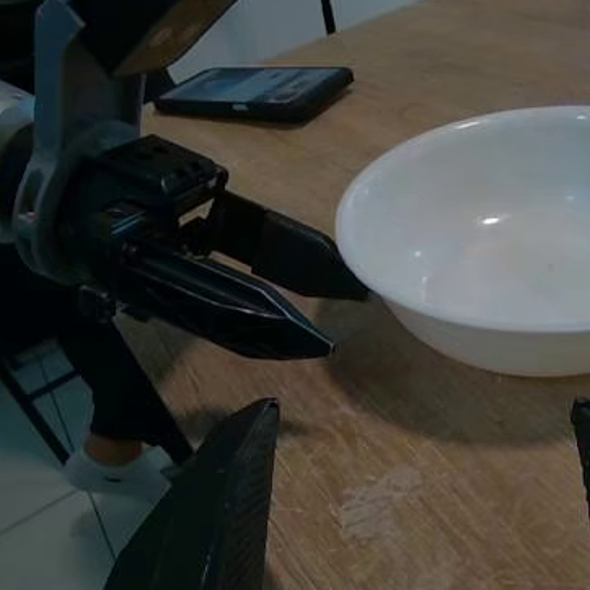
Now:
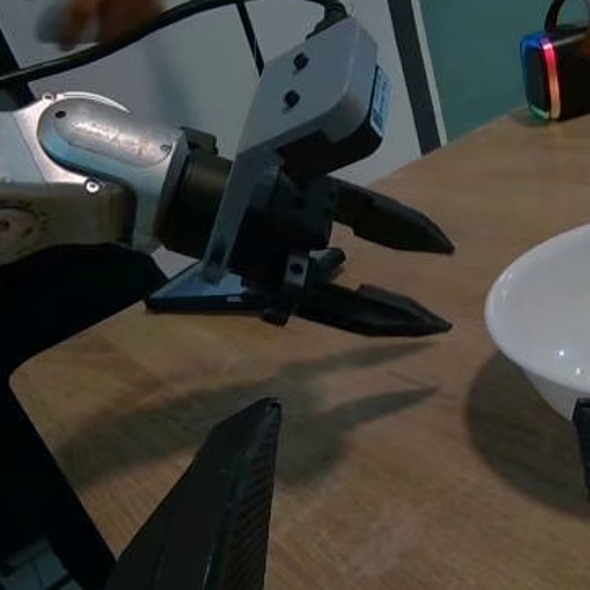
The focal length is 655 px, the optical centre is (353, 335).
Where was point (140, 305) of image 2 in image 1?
[149, 106]
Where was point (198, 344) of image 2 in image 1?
[199, 147]
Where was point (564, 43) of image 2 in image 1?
out of view
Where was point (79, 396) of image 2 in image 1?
hidden
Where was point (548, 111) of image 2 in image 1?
out of view
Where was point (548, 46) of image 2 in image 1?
out of view
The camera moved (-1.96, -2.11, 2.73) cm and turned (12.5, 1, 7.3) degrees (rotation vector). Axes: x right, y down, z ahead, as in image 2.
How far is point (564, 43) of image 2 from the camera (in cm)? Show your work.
In image 1: out of view, so can't triangulate
Estimated depth: about 62.2 cm
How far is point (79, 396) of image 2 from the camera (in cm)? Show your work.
In image 1: hidden, so can't triangulate
Estimated depth: about 41.9 cm
